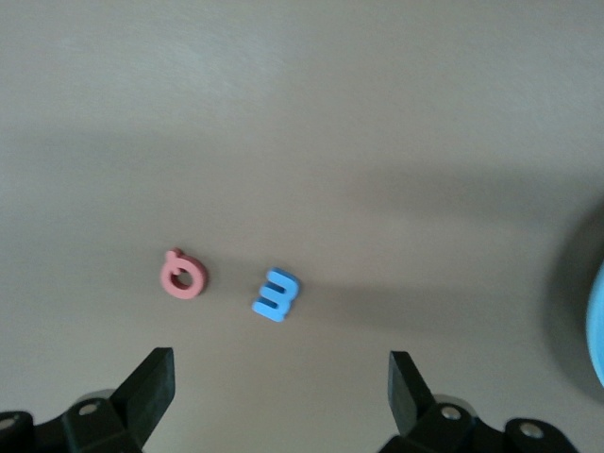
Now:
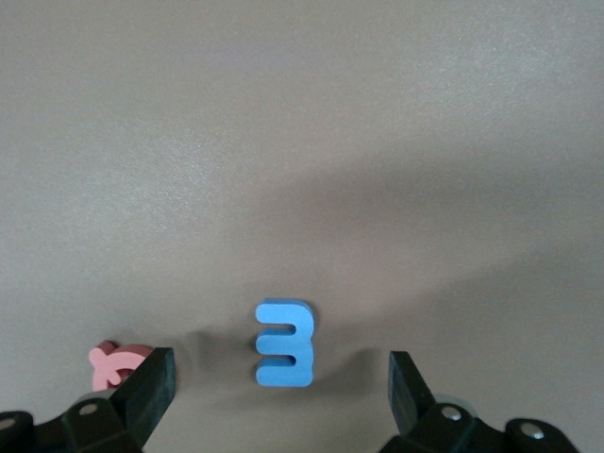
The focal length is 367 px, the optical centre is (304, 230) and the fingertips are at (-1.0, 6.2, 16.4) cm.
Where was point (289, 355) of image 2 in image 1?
[275, 303]
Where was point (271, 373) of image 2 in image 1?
[262, 307]
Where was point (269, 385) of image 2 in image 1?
[258, 313]
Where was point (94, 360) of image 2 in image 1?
[168, 257]
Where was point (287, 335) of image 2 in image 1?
[278, 292]
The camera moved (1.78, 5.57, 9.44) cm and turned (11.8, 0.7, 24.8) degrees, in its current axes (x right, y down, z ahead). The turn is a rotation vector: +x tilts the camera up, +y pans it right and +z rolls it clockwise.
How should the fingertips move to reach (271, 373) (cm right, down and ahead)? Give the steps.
In image 1: (262, 307)
Lens distortion: small
Corrected for the turn = (262, 307) rotated by (-11.8, -0.7, -24.8) degrees = (310, 401)
Parallax in x = 310 - 271 = 39 px
Pixels from centre = 310 - 304 = 6 px
Depth = (focal length * move right - pixels from centre * move ahead) / parallax = (367 * 1.78 - 6 * 9.44) / 39 = (653.26 - 56.64) / 39 = 596.62 / 39 = 15.3 cm
Right of the camera = (x - centre x) * depth / focal length = (271 - 304) * 15.3 / 367 = -1.4 cm
Down from the camera = (y - centre y) * depth / focal length = (373 - 230) * 15.3 / 367 = 6.0 cm
Offset = (right, down, depth) - fingertips = (-1.4, 6.0, 15.3) - (-1.0, 6.2, 16.4) = (-0.4, -0.2, -1.1) cm
Is that point where the fingertips would close? yes
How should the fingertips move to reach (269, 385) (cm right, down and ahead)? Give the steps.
In image 1: (258, 313)
Lens distortion: small
Corrected for the turn = (258, 313) rotated by (-11.8, -0.7, -24.8) degrees = (309, 409)
Parallax in x = 309 - 269 = 40 px
Pixels from centre = 309 - 304 = 5 px
Depth = (focal length * move right - pixels from centre * move ahead) / parallax = (367 * 1.78 - 5 * 9.44) / 40 = (653.26 - 47.2) / 40 = 606.06 / 40 = 15.2 cm
Right of the camera = (x - centre x) * depth / focal length = (269 - 304) * 15.2 / 367 = -1.4 cm
Down from the camera = (y - centre y) * depth / focal length = (385 - 230) * 15.2 / 367 = 6.4 cm
Offset = (right, down, depth) - fingertips = (-1.4, 6.4, 15.2) - (-1.0, 6.2, 16.4) = (-0.4, 0.2, -1.2) cm
Is that point where the fingertips would close? yes
